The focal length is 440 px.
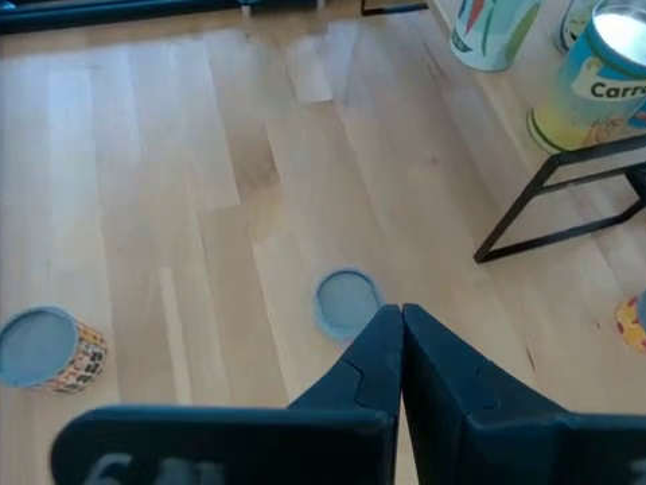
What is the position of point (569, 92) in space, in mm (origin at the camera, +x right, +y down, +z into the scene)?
(180, -109, 302)

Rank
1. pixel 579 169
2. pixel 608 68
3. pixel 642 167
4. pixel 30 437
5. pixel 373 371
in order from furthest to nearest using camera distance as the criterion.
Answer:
1. pixel 30 437
2. pixel 642 167
3. pixel 579 169
4. pixel 608 68
5. pixel 373 371

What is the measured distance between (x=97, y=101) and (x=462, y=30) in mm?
428

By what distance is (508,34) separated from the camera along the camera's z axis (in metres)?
0.348

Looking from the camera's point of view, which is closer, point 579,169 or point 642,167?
point 579,169

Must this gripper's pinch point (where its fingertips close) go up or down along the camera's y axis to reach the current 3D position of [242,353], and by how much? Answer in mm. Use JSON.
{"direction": "down", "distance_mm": 85}

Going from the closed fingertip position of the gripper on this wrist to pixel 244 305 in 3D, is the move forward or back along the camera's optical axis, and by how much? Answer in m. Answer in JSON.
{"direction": "forward", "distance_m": 0.331}

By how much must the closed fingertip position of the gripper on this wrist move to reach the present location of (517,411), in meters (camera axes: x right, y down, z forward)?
(0.007, 0.002, -0.053)

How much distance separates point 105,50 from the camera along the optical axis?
0.581 metres

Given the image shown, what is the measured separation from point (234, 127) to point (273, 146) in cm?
5.4

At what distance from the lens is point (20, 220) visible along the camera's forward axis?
47.4 centimetres

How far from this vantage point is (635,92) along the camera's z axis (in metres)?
0.277

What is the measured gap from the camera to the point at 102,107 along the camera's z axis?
0.541 metres

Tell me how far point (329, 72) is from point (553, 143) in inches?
13.17

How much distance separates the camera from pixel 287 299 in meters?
0.442

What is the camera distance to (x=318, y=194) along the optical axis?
1.629 feet

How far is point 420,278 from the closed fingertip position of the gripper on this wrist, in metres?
0.358

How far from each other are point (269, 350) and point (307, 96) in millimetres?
323

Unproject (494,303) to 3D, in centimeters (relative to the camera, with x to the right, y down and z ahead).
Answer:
(18.1, 6.5, 44.4)

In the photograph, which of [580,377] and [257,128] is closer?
[580,377]

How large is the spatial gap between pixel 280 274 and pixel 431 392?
15.19 inches

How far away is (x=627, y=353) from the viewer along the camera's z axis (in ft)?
1.389

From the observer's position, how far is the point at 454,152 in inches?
20.79

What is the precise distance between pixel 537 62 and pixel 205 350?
41.4cm

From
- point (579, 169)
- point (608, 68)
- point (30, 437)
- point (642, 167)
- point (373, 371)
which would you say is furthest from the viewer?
point (30, 437)

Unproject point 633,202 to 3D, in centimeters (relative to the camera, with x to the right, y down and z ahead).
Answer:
(38.4, -4.9, 50.6)

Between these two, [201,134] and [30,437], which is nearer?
[30,437]
